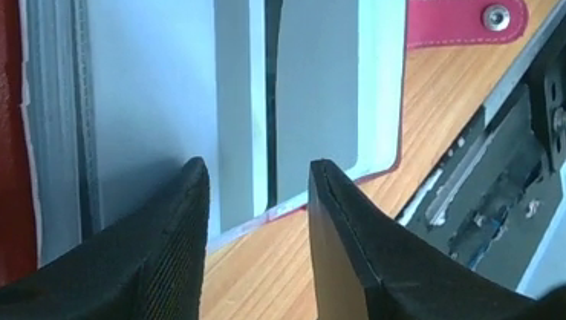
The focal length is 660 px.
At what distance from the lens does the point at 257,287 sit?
0.664 feet

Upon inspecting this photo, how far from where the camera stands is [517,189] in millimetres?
352

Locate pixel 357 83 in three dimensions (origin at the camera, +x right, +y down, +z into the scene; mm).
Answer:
(23, -24, 205)

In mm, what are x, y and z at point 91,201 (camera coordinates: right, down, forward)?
(-39, 8, 132)

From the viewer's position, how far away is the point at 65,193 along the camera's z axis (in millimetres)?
129

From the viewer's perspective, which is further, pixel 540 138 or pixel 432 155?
pixel 540 138

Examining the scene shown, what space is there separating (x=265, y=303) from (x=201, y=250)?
7.0cm

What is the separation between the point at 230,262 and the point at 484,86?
170 millimetres

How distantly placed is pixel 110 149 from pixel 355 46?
9.5 cm

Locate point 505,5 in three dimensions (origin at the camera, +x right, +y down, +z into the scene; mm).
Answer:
(84, -59, 249)

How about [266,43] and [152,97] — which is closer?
[152,97]

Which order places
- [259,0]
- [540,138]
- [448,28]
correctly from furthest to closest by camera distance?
1. [540,138]
2. [448,28]
3. [259,0]

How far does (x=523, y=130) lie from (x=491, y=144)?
0.04 m

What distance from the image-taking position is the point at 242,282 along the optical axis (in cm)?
19.7

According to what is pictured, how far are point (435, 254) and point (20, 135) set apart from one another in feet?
0.26

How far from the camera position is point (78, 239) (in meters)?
0.13

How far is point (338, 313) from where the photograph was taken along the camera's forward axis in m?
0.09

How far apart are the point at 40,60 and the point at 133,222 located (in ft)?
0.12

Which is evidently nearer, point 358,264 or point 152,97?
point 358,264

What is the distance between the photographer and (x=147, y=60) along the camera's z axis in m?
0.14

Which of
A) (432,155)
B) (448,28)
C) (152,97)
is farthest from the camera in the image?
(432,155)

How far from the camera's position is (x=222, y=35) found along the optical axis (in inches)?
5.96

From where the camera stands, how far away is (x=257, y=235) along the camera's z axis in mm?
198
